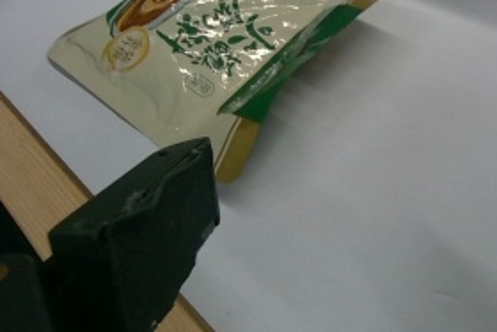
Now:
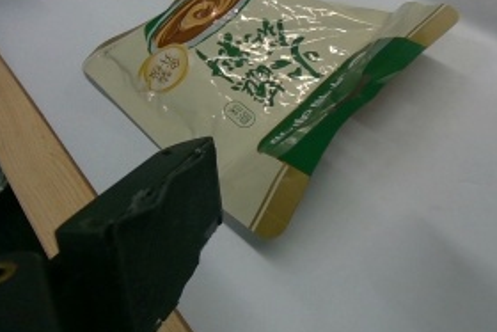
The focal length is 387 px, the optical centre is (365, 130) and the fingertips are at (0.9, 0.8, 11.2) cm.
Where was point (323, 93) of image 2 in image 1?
[276, 61]
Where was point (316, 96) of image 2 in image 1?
[270, 65]
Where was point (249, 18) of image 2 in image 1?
[206, 0]
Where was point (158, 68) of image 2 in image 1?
[121, 49]
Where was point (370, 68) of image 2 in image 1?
[314, 34]
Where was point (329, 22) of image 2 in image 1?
[281, 0]
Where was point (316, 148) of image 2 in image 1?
[264, 102]
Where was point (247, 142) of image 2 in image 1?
[208, 108]
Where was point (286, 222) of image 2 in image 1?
[241, 168]
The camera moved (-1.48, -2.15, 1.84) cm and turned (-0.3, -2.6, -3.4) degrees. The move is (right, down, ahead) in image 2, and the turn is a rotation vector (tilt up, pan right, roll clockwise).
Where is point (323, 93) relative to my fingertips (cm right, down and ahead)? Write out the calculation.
Match in image 1: (276, 61)
Lens distortion: small
Corrected for the turn = (276, 61) rotated by (0.3, 2.6, 3.4) degrees = (298, 55)
Shift in y = 55 - 93 = -38 px
Pixels from centre = 55 - 130 = -75 px
Depth = (focal length · move down - pixels from centre · move ahead) / shift = (387 · (-2.15) - (-75) · 1.84) / (-38) = (-832.05 - (-138)) / (-38) = -694.05 / (-38) = 18.3 cm
Right of the camera = (x - centre x) · depth / focal length = (323 - 365) · 18.3 / 387 = -2.0 cm
Down from the camera = (y - centre y) · depth / focal length = (93 - 130) · 18.3 / 387 = -1.7 cm
Offset = (right, down, depth) - fingertips = (-2.0, -1.7, 18.3) - (0.9, 0.8, 11.2) = (-2.9, -2.5, 7.1) cm
Is that point where the fingertips would close? no
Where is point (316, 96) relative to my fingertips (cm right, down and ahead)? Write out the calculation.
Match in image 1: (270, 65)
Lens distortion: small
Corrected for the turn = (270, 65) rotated by (0.3, 2.6, 3.4) degrees = (292, 59)
Shift in y = 59 - 96 = -37 px
Pixels from centre = 59 - 130 = -71 px
Depth = (focal length · move down - pixels from centre · move ahead) / shift = (387 · (-2.15) - (-71) · 1.84) / (-37) = (-832.05 - (-130.64)) / (-37) = -701.41 / (-37) = 19.0 cm
Right of the camera = (x - centre x) · depth / focal length = (316 - 365) · 19.0 / 387 = -2.4 cm
Down from the camera = (y - centre y) · depth / focal length = (96 - 130) · 19.0 / 387 = -1.7 cm
Offset = (right, down, depth) - fingertips = (-2.4, -1.7, 19.0) - (0.9, 0.8, 11.2) = (-3.3, -2.5, 7.8) cm
Is that point where the fingertips would close? no
